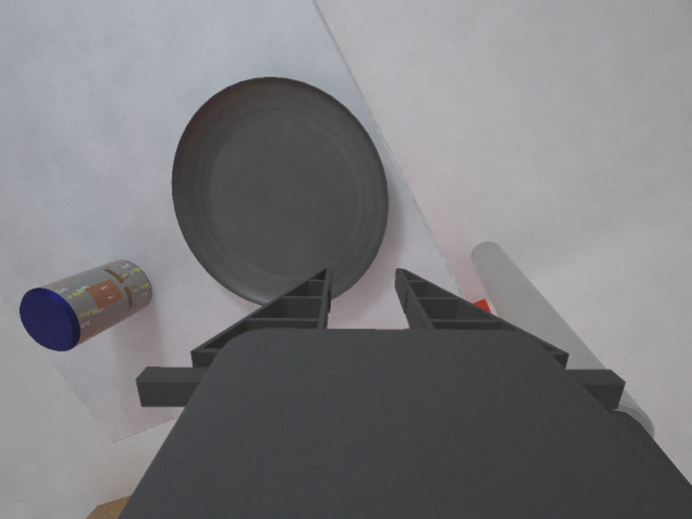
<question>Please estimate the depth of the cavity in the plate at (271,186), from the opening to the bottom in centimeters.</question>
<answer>2.0 centimetres</answer>
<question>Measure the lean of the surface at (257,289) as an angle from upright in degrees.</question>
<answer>61 deg</answer>
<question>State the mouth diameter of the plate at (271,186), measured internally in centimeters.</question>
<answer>23.8 centimetres</answer>
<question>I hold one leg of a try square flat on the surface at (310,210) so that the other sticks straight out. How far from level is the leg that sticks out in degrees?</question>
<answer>90 deg</answer>
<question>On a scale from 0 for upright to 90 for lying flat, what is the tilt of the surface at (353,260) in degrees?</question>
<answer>64 deg</answer>
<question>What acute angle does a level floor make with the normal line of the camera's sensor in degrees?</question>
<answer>69 deg</answer>
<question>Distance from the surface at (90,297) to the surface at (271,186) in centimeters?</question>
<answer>23.1 centimetres</answer>
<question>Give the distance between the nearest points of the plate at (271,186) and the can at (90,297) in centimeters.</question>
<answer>9.8 centimetres</answer>
